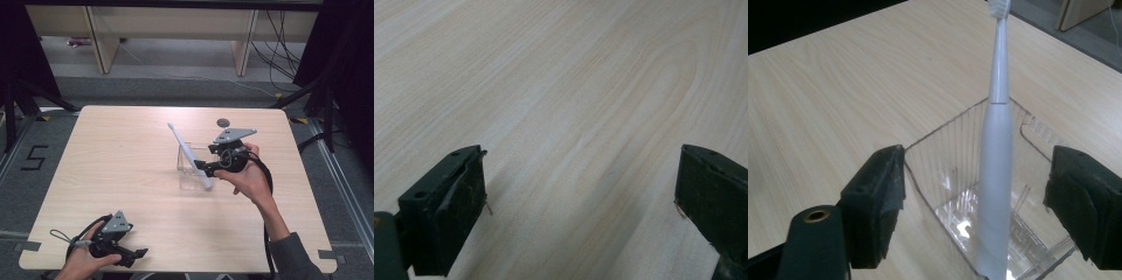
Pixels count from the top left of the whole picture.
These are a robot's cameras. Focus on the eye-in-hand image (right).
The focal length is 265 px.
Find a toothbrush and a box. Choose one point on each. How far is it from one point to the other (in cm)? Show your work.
Toothbrush: pixel (998, 158), depth ≈ 18.3 cm
Box: pixel (939, 158), depth ≈ 20.6 cm
Gap in the image plane ≈ 4.2 cm
Depth gap = 20.6 − 18.3 = 2.3 cm
Distance = √(gap in the image plane² + depth gap²) = √(4.2² + 2.3²) = 4.8 cm
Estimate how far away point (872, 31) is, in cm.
46.2
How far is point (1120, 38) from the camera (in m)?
1.563
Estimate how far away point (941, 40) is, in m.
0.444
